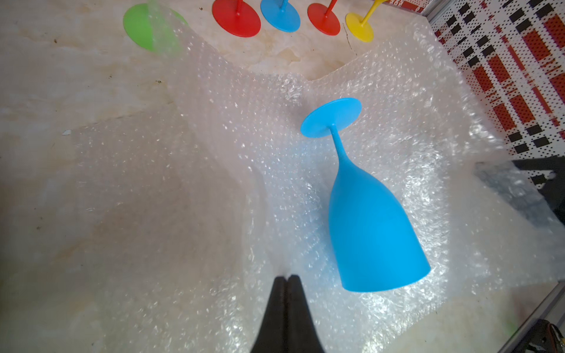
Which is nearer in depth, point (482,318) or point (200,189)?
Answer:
point (200,189)
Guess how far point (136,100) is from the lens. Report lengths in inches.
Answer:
8.7
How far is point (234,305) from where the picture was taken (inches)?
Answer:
7.7
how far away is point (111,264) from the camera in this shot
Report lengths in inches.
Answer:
6.8
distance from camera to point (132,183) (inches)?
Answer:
7.7
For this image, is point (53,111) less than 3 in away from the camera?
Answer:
no
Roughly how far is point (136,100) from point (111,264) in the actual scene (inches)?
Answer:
6.3
